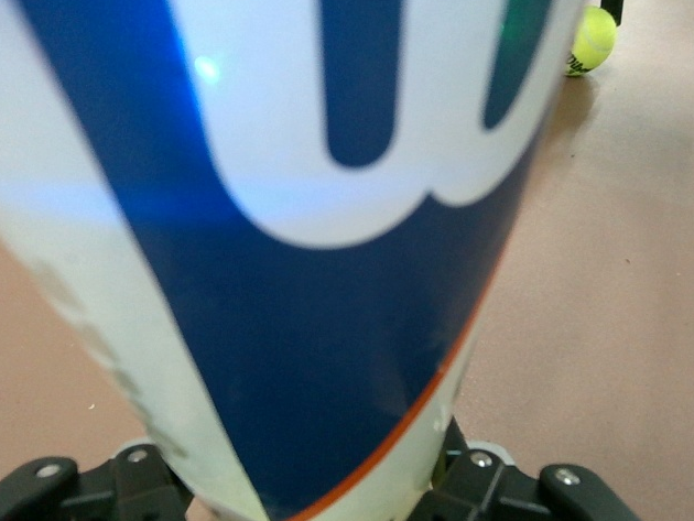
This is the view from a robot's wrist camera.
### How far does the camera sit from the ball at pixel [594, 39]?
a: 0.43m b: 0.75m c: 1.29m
a

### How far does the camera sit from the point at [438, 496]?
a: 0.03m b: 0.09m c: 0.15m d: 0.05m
b

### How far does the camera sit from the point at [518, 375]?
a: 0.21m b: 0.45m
a

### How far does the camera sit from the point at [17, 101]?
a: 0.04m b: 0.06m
a

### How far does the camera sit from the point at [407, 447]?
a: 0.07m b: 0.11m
a

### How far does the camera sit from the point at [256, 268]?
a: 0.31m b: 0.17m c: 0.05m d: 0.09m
c

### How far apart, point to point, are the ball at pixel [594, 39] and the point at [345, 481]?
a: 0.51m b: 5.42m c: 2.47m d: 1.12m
a

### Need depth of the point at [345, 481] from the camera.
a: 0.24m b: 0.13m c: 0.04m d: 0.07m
d

